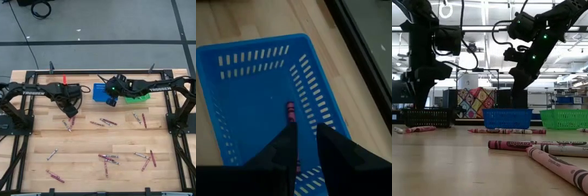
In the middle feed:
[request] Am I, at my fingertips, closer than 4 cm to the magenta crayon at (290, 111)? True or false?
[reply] false
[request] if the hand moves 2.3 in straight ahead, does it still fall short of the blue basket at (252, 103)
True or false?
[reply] true
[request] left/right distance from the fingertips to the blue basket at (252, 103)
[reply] 56 mm left
